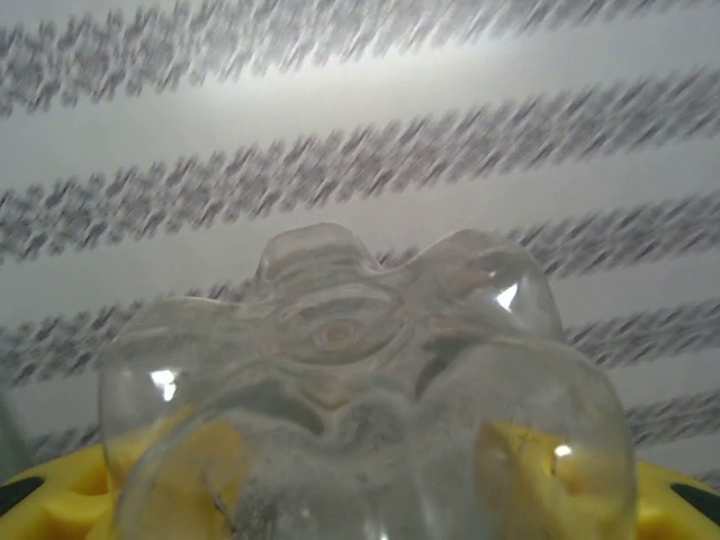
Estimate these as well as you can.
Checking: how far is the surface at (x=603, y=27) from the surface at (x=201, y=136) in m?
approximately 0.420 m

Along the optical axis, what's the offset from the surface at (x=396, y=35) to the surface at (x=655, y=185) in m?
approximately 0.068 m

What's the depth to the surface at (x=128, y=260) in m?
approximately 0.458 m

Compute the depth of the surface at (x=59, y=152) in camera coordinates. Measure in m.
approximately 0.423 m

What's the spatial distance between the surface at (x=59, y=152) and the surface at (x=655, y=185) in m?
approximately 0.631 m

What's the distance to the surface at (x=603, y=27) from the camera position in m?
approximately 0.445 m

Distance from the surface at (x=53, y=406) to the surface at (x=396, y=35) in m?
approximately 0.543 m

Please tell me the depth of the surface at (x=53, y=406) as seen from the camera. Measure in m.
approximately 0.494 m

